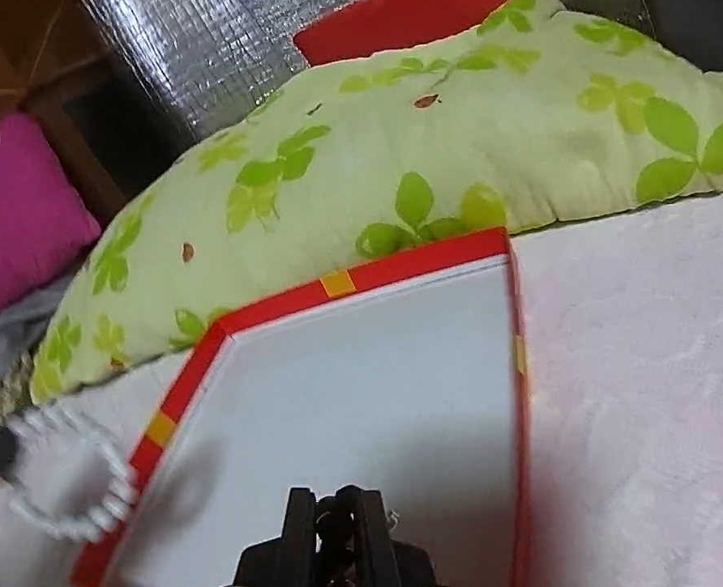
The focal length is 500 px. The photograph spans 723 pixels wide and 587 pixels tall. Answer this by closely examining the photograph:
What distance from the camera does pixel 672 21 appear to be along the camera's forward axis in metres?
0.66

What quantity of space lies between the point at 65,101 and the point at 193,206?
678 mm

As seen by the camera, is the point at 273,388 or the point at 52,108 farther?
the point at 52,108

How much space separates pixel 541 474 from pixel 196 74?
103.3 centimetres

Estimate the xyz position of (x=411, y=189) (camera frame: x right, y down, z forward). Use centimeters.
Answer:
(3.7, -7.8, 36.5)

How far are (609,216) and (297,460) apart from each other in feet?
0.95

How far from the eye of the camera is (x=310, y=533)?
0.321ft

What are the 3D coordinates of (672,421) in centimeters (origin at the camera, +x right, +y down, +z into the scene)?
(15.0, 5.4, 19.9)

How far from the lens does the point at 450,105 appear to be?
358 millimetres

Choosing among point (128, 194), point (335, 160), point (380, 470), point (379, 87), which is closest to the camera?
point (380, 470)

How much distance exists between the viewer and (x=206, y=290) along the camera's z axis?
0.45 meters

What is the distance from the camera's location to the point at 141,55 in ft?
3.09

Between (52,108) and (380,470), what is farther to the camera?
(52,108)

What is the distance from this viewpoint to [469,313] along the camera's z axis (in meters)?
0.32

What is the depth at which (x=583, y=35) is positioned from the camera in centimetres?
44.1

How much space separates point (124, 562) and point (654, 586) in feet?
1.02

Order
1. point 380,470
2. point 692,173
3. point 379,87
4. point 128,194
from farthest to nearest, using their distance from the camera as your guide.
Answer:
point 128,194, point 379,87, point 692,173, point 380,470

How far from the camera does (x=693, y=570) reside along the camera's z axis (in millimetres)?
141

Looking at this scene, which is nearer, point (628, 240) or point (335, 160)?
point (628, 240)

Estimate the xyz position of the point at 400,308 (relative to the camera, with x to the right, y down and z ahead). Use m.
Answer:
(0.028, 0.011, 0.357)

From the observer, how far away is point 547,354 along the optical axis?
268mm

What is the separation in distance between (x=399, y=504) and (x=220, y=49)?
974mm

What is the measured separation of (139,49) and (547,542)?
1142 millimetres
